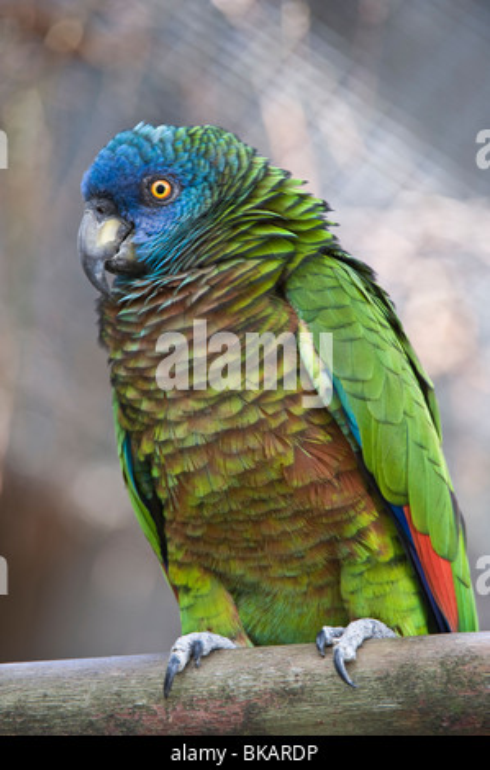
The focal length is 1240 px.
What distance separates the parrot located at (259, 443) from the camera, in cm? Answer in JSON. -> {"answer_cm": 54.3}
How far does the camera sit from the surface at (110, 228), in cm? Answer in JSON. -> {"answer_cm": 59.5}
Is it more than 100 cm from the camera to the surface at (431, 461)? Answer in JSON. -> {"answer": false}
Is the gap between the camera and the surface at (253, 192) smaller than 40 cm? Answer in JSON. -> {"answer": false}
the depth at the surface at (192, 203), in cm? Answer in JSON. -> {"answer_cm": 58.8}
